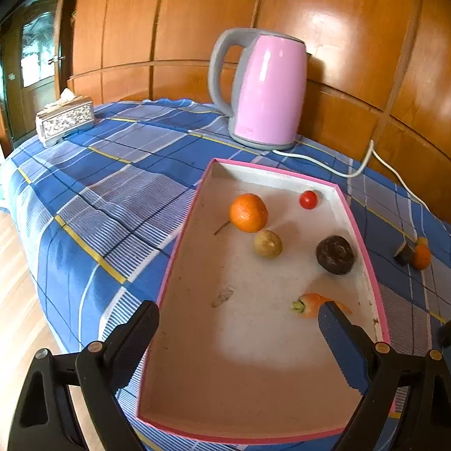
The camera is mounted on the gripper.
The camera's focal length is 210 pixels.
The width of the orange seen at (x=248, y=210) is four centimetres.
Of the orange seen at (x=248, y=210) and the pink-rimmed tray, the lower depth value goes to the pink-rimmed tray.
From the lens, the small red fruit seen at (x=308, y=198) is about twenty-six centimetres away.
